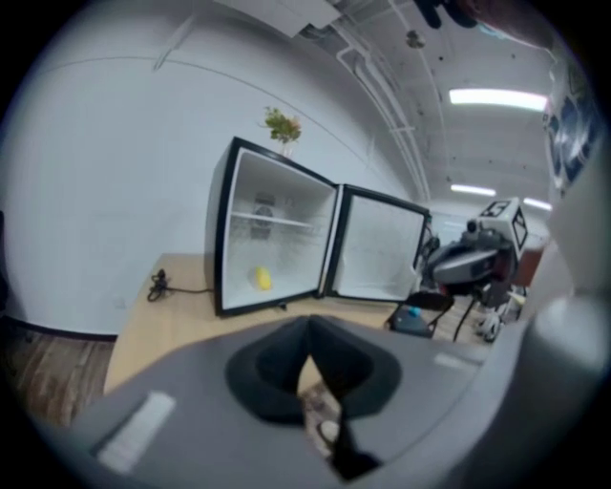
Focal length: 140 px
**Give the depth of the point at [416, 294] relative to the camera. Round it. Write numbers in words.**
eighty-seven centimetres

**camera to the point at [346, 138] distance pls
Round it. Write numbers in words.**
one hundred fifty-four centimetres

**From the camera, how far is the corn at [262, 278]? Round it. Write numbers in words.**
forty-eight centimetres

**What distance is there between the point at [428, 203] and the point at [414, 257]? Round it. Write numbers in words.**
four hundred fifty-three centimetres

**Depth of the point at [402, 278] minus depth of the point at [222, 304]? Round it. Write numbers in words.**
twenty-one centimetres

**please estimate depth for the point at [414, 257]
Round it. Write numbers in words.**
fifty-five centimetres

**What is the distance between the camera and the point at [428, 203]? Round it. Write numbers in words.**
three hundred fifty-two centimetres

